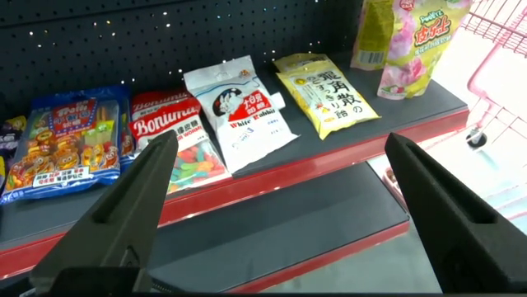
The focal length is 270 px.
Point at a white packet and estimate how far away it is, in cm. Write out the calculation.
Location: (226, 86)
Edge pixels: (210, 123), (268, 93)
Size in pixels = sqrt((268 - 210)**2 + (123 - 93)**2) = 65 px
Real size ~ 12.3 cm
Distance from the camera = focal length * real size / size in pixels = 270 * 12.3 / 65 = 51.1 cm
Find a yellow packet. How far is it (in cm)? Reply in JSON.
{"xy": [335, 107], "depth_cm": 51.0}
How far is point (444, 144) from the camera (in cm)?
118.2
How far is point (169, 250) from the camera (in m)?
0.756
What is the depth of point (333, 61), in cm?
66.2
